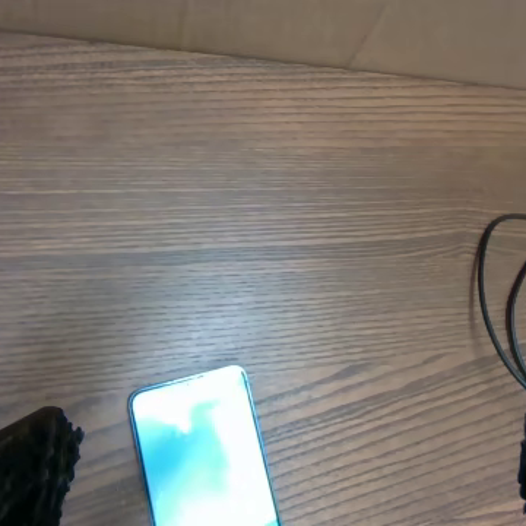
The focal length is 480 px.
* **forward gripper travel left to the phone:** 15.7 cm
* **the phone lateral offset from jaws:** left 7.0 cm
